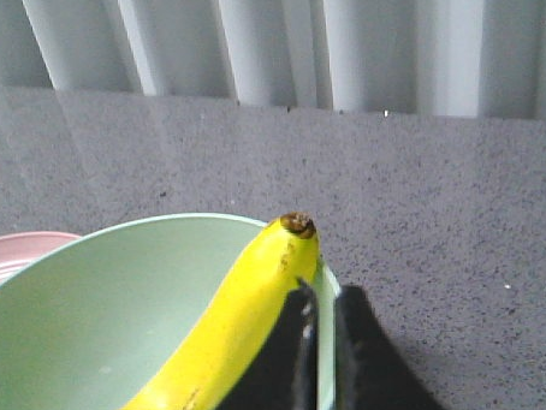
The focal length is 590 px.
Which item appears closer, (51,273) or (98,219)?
(51,273)

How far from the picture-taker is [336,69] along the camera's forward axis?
0.642 m

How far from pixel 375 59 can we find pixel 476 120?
127mm

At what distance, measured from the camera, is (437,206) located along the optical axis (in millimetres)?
483

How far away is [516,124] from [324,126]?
198 millimetres

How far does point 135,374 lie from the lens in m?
0.350

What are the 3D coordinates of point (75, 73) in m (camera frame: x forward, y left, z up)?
(0.825, 0.270, 0.181)

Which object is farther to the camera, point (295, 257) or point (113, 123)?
point (113, 123)

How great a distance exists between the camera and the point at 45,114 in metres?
0.764

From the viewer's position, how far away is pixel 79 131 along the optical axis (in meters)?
0.707

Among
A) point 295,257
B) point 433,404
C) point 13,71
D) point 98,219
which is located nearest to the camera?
point 433,404

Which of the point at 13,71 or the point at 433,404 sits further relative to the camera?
the point at 13,71

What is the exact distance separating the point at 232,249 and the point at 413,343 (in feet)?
0.425

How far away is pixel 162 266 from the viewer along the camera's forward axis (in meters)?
0.358

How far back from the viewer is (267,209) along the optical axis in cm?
51.7

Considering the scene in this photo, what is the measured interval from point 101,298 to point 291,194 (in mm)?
222

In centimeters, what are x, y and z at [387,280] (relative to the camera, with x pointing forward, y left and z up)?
(42.0, -8.2, -5.4)

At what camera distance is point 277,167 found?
57.3 cm

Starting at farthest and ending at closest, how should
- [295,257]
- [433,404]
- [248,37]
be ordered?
[248,37]
[295,257]
[433,404]

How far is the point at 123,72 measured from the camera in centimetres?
81.6

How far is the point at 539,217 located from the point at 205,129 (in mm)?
369

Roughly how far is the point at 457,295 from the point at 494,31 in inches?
11.41

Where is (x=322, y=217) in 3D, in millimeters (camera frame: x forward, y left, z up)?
(495, -42, -10)
